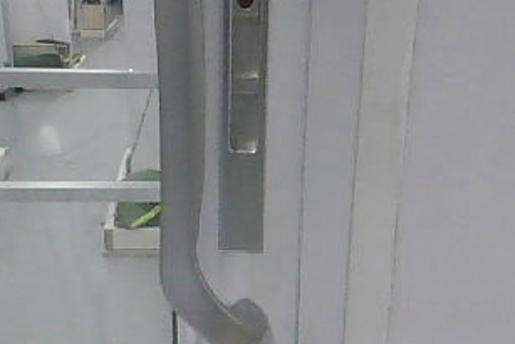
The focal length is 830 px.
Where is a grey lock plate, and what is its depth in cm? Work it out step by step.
Pixel: (242, 89)
Edge pixels: (225, 86), (265, 87)
Size in the image = sqrt((265 - 225)^2 + (87 - 86)^2) = 40 px
True size ≈ 2.3 cm
Distance from the camera = focal length * true size / size in the image = 830 * 2.3 / 40 = 47.7 cm
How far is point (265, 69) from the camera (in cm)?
46.9
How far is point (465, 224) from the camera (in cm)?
52.2
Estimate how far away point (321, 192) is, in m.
0.496
